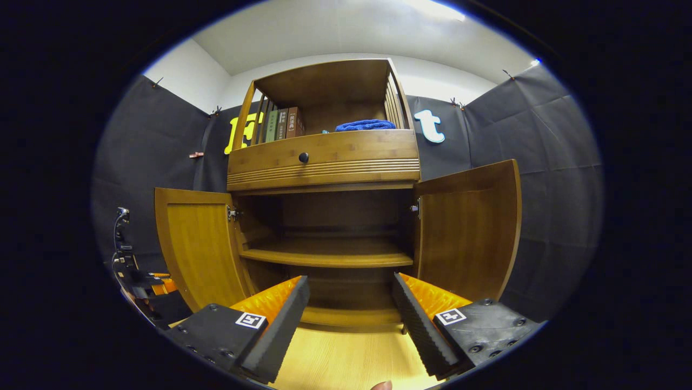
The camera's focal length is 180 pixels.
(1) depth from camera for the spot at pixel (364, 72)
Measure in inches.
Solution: 21
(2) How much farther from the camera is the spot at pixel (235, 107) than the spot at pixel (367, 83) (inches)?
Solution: 9
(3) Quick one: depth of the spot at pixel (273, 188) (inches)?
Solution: 16
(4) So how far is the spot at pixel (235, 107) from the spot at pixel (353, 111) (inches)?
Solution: 32
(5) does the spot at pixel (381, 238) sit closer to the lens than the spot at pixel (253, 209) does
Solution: no
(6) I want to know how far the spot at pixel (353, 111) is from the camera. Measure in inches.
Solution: 31
